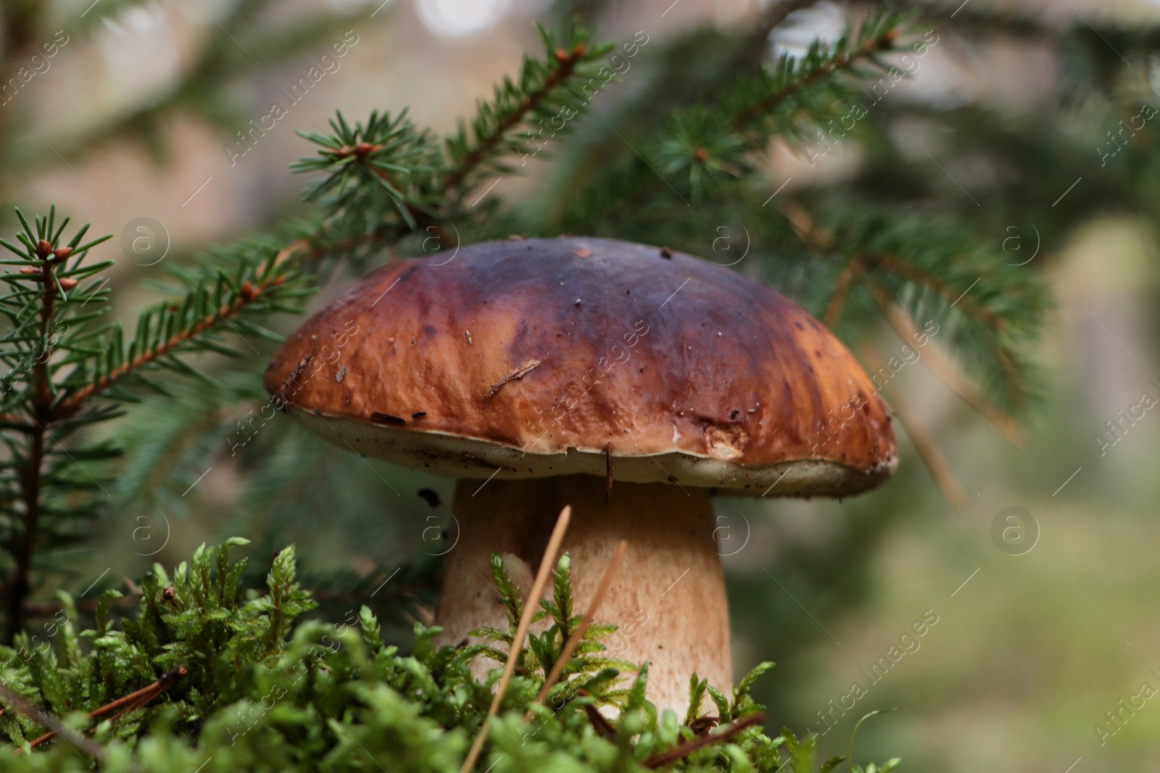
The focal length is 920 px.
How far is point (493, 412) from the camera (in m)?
0.146
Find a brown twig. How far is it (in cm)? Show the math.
Location: (581, 626)
Edge pixels: (525, 721), (628, 540)
Apparent size = sqrt((628 - 525)^2 + (721 - 540)^2) = 208 px
Physical size: about 3.1 cm
Distance from the camera = focal length * physical size / apparent size = 920 * 3.1 / 208 = 13.7 cm
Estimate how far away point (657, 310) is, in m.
0.157
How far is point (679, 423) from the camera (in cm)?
14.6
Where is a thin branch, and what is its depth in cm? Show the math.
Location: (34, 448)
Edge pixels: (9, 640), (51, 247)
Apparent size = sqrt((51 - 9)^2 + (640 - 247)^2) = 395 px
Physical size: about 7.4 cm
Distance from the camera = focal length * physical size / apparent size = 920 * 7.4 / 395 = 17.2 cm
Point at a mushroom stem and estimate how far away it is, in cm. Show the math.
Location: (639, 591)
Edge pixels: (456, 517), (728, 614)
Apparent size = sqrt((728 - 456)^2 + (614 - 517)^2) = 289 px
Physical size: about 5.5 cm
Distance from the camera = focal length * physical size / apparent size = 920 * 5.5 / 289 = 17.5 cm
